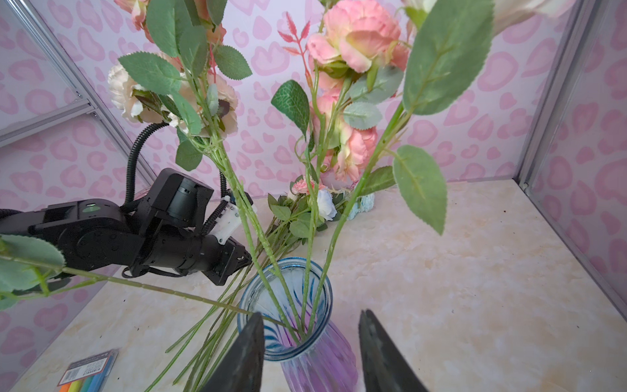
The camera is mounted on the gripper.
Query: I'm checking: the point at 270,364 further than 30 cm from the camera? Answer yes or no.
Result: Yes.
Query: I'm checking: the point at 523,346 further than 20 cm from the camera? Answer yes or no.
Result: Yes.
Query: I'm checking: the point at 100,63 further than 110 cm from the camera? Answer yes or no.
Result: No.
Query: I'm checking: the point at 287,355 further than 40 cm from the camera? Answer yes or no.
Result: No.
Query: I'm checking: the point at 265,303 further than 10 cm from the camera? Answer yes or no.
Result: Yes.
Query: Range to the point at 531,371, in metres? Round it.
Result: 0.31 m.
